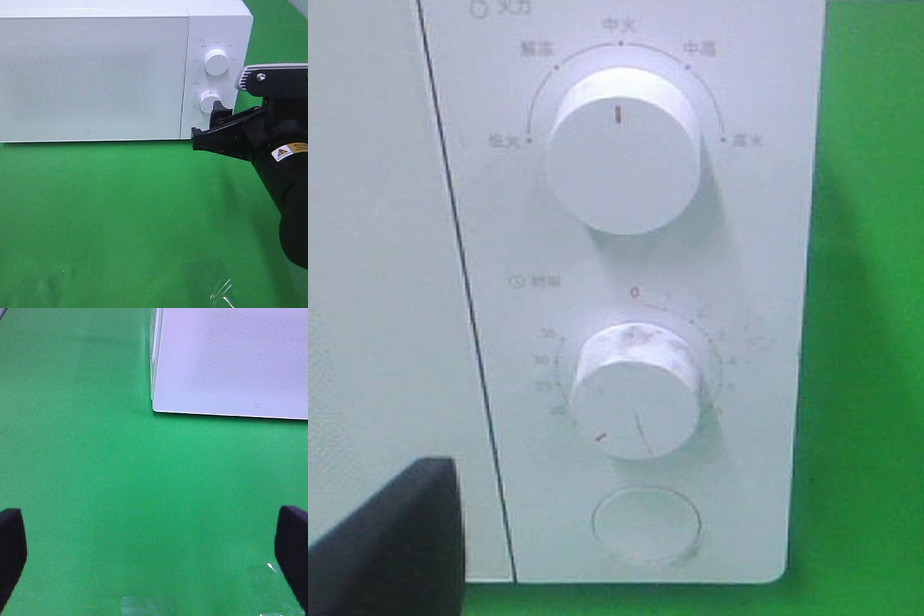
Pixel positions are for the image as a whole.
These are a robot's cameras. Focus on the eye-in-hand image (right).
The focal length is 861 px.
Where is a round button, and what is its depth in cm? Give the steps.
Location: (645, 525)
Opposite edges: (593, 527), (700, 527)
Size in pixels = 700 - 593 = 107 px
True size ≈ 3.5 cm
Depth = focal length · true size / size in pixels = 861 · 3.5 / 107 = 28.2 cm
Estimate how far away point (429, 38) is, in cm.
20.2
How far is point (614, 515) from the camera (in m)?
0.281
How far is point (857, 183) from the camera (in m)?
0.594
